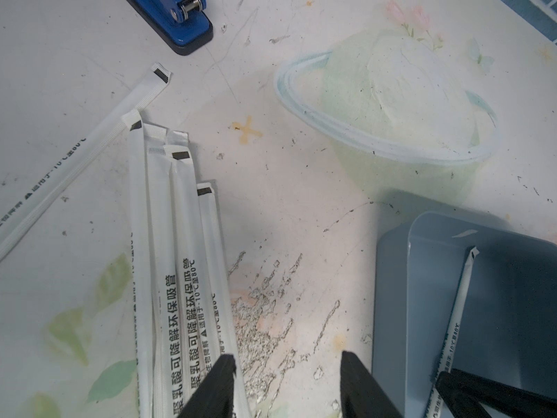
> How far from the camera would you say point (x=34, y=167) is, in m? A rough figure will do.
0.15
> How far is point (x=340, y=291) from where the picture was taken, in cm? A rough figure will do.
18
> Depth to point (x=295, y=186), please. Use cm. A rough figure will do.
19
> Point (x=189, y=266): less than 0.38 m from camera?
Yes
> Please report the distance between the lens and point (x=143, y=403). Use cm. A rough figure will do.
13
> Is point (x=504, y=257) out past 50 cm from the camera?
No
